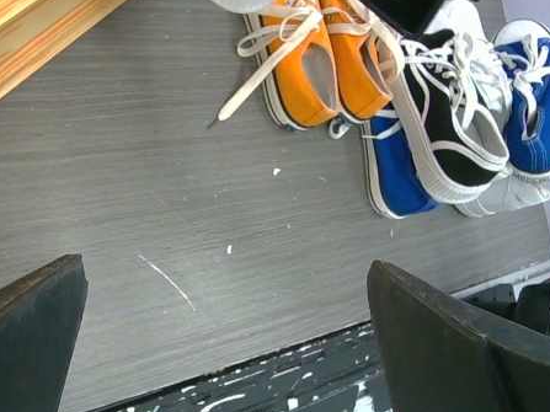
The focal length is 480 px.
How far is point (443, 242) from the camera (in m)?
0.66
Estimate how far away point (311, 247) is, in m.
0.55
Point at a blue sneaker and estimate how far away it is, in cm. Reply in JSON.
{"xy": [532, 54], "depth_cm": 60.8}
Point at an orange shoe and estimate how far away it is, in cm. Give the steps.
Pixel: (368, 54)
Opposite edges: (333, 55), (399, 49)
Span in pixels = sqrt((399 - 333)**2 + (55 - 49)**2) = 66 px
Actual span ~ 7.0 cm
Depth = focal length * actual span / span in pixels = 480 * 7.0 / 66 = 50.9 cm
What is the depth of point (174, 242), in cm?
47.5
